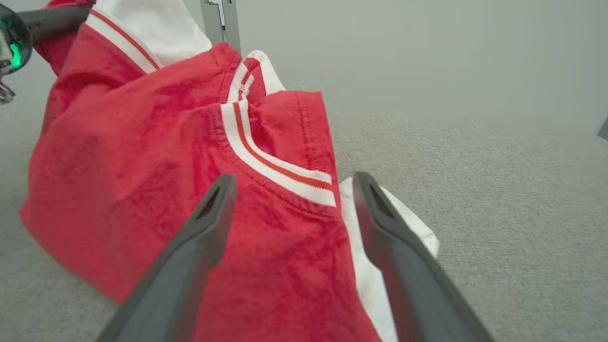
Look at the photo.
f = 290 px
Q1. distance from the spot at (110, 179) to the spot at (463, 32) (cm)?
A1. 71.6 centimeters

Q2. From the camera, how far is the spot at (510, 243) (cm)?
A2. 21.7 centimeters

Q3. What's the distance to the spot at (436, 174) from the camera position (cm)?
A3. 27.7 centimeters

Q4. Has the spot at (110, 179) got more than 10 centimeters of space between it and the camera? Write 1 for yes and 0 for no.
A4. 1

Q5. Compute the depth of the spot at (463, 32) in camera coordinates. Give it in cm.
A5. 62.2 centimeters

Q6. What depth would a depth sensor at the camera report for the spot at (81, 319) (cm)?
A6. 16.3 centimeters

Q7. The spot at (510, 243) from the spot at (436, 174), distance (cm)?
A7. 8.1 centimeters

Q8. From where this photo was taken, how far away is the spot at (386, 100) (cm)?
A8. 71.9 centimeters

